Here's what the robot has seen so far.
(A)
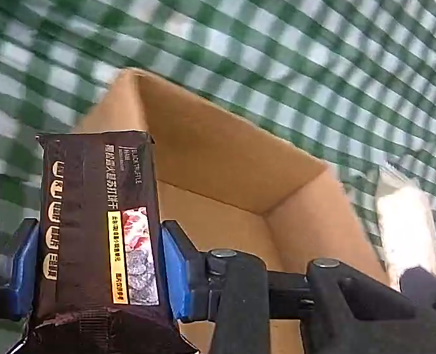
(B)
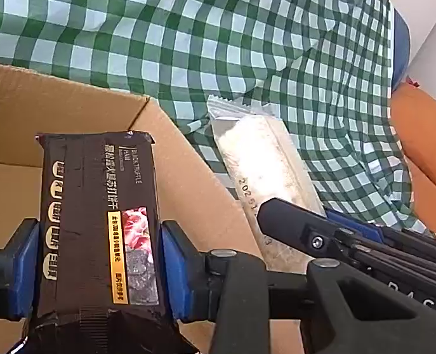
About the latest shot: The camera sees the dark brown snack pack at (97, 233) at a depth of 4.8 inches.
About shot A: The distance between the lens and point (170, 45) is 23.3 inches.
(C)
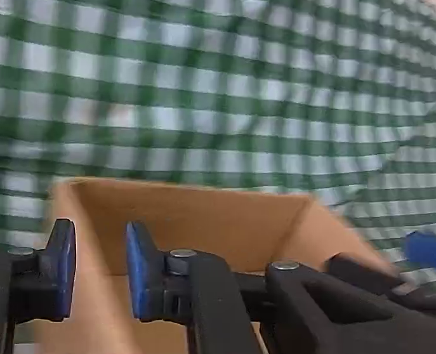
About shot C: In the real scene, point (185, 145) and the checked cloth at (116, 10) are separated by 8.1 inches, point to point.
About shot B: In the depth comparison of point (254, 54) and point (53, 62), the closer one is point (53, 62).
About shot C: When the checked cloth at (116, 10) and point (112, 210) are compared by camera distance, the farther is the checked cloth at (116, 10).
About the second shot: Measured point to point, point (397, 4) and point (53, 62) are 51.5 inches apart.
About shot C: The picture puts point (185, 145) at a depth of 25.8 inches.
